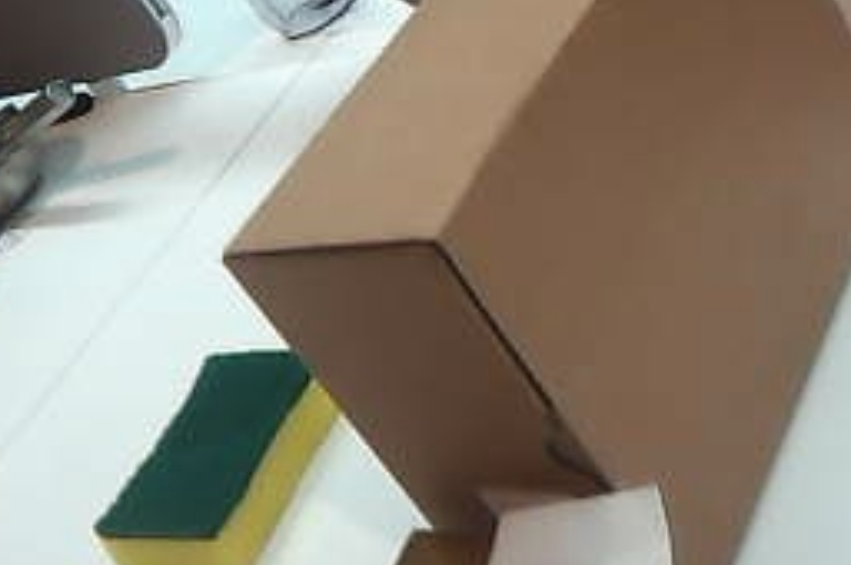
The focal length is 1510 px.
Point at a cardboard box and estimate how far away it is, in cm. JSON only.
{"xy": [560, 250], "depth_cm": 43.7}
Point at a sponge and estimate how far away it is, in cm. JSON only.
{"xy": [197, 516], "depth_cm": 61.2}
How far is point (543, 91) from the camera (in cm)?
43.9
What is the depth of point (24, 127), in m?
1.013
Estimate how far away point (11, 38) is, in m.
1.066
